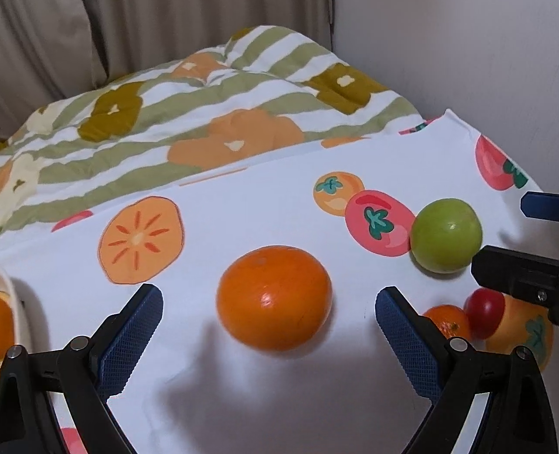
Operator: Given the large orange near (274, 297) and the green fruit near (446, 236), return the one farther from the camera.
Robot: green fruit
Operator: Tell me which of the white fruit-print cloth near (272, 403) and point (181, 271) sits nearer to the lens.
Robot: white fruit-print cloth near (272, 403)
Operator: Camera-wise, the small mandarin near (449, 323) or point (430, 156), which is closer?
Robot: small mandarin near (449, 323)
Operator: point (75, 119) further from lens than point (308, 302)
Reply YES or NO.
Robot: YES
Operator: Checking: how far is the red tomato near (484, 312) from my camera right now? Give it in cm.
Robot: 12.7
Operator: how far is it the small mandarin near (449, 323) to the large orange near (274, 297)
Give it in cm.
Robot: 9.8
Operator: hey which is further back, point (436, 23) or point (423, 137)
Robot: point (436, 23)
